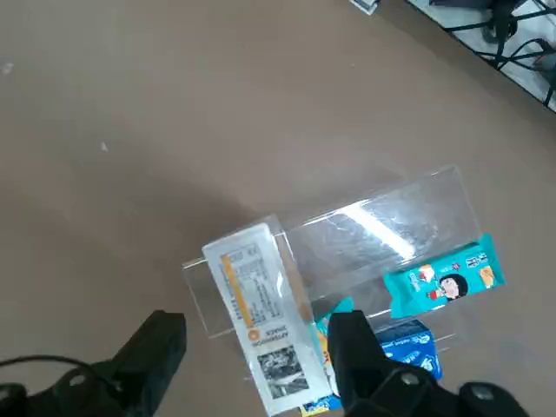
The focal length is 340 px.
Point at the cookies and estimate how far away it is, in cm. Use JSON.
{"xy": [261, 321], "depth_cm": 17.0}
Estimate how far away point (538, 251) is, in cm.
47.8
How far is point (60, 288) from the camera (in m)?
0.483
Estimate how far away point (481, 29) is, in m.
0.470
